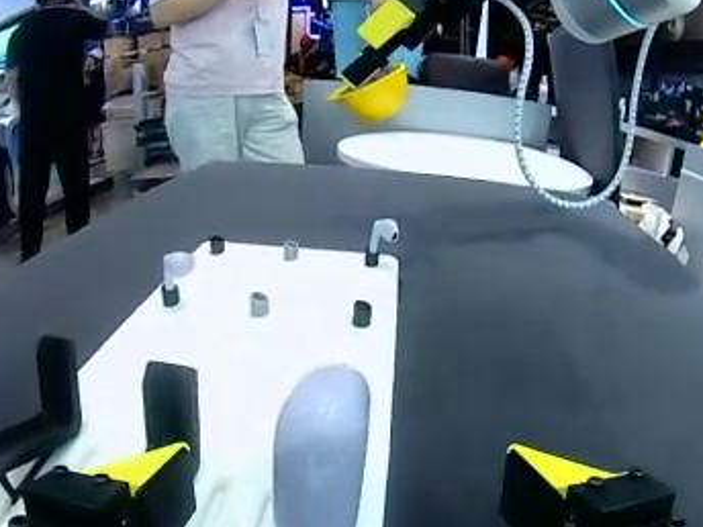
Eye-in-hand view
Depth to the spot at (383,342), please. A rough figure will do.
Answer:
Maybe 9 in.
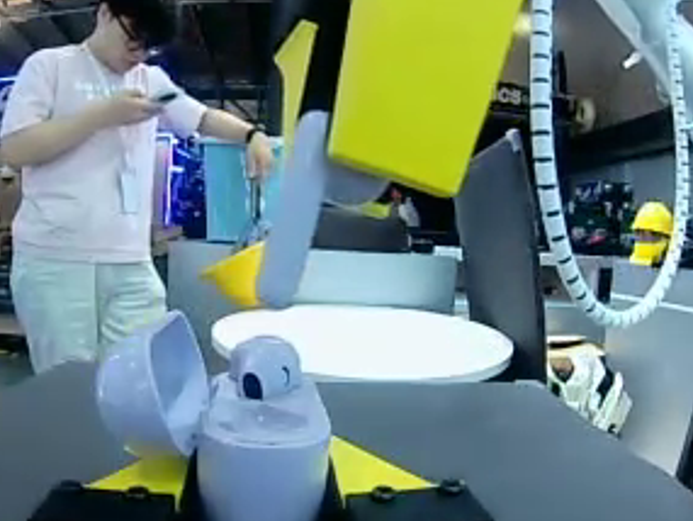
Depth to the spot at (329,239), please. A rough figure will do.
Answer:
Maybe 56 in.
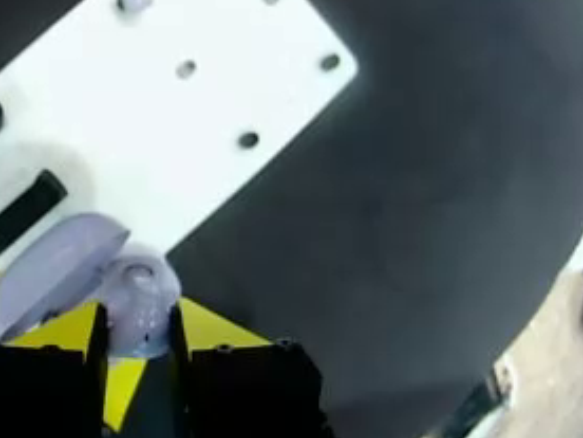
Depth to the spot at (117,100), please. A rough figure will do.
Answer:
Maybe 10 in.
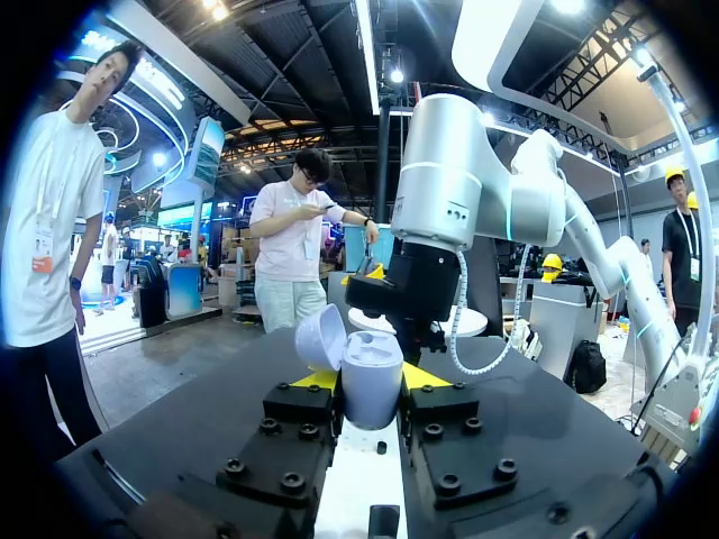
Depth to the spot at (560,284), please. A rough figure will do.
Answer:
Maybe 58 in.
